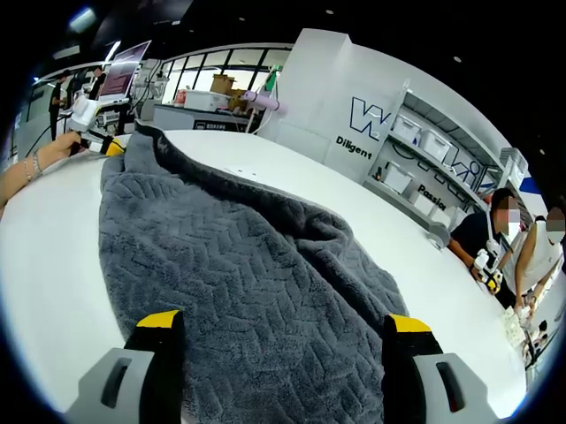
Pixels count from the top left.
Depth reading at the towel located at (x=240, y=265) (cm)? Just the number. 18.0
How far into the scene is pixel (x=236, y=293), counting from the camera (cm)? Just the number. 15.1
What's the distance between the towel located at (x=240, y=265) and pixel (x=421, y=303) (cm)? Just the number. 30.0
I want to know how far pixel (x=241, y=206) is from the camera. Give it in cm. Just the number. 26.1
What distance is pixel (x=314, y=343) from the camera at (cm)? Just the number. 13.4
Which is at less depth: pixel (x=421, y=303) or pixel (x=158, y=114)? pixel (x=421, y=303)
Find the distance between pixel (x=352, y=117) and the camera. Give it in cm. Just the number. 202.7
